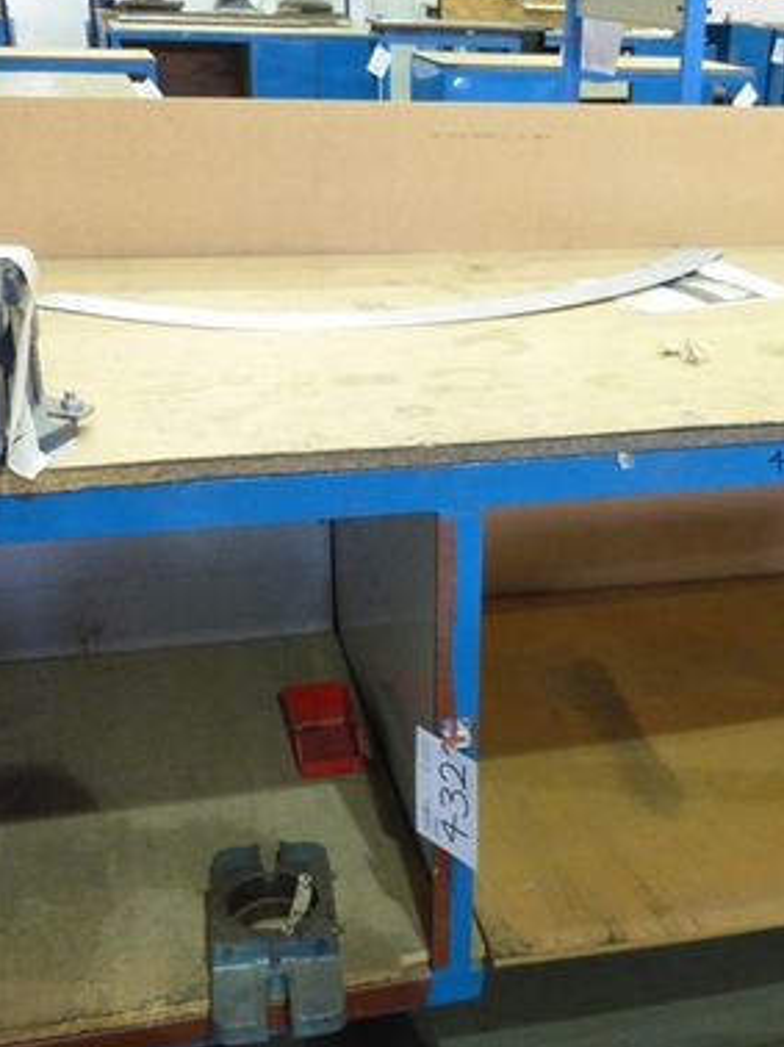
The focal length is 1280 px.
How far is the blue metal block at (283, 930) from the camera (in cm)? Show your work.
Endpoints: (255, 844), (255, 1045)
Real size ≈ 23.3 cm
Size in pixels = 1045 - 844 = 201 px
Depth = focal length × real size / size in pixels = 1280 × 23.3 / 201 = 148.4 cm
